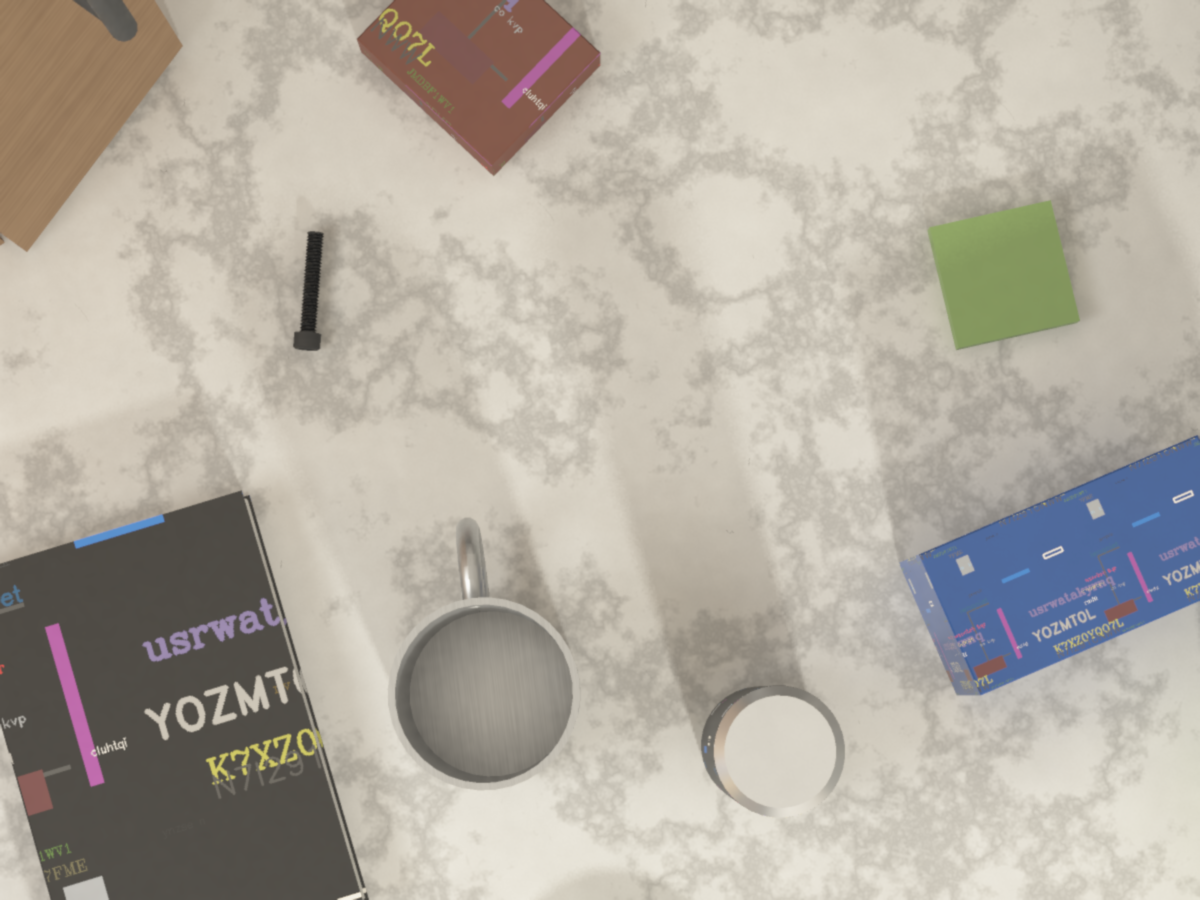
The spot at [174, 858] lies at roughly 1.20 metres from the camera.
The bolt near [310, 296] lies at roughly 1.24 metres from the camera.
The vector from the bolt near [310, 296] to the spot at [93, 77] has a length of 0.14 metres.
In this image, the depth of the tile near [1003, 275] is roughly 1.24 metres.
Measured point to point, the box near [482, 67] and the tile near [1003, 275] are 0.25 metres apart.
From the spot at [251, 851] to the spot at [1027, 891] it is 0.35 metres.
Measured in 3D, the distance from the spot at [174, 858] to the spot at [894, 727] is 0.33 metres.
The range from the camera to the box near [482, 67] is 1.23 metres.
